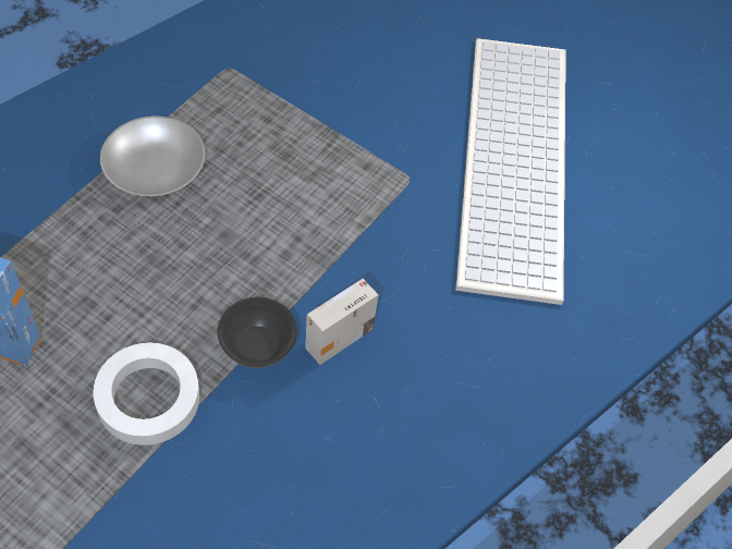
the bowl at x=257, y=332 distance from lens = 1.2 m
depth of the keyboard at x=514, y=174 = 1.3 m
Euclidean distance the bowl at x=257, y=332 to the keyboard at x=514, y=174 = 0.4 m
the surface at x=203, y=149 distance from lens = 1.3 m
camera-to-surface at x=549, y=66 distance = 1.5 m
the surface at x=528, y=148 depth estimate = 1.4 m
